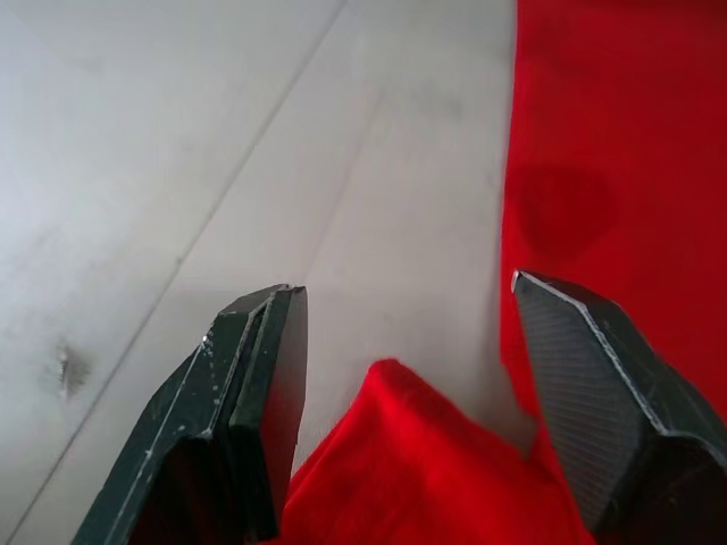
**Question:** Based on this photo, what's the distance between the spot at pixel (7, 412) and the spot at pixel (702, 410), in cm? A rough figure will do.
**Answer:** I get 15 centimetres.

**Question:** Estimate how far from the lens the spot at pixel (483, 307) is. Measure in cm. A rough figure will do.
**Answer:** It's 13 centimetres away.

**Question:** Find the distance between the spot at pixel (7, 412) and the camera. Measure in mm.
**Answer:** It's roughly 113 millimetres from the lens.

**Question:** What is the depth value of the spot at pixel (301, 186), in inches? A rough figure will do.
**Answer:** Roughly 6 inches.

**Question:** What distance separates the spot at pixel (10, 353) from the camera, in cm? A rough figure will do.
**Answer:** Its depth is about 12 centimetres.

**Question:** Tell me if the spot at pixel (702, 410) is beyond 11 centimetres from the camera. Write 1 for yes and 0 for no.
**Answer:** 0

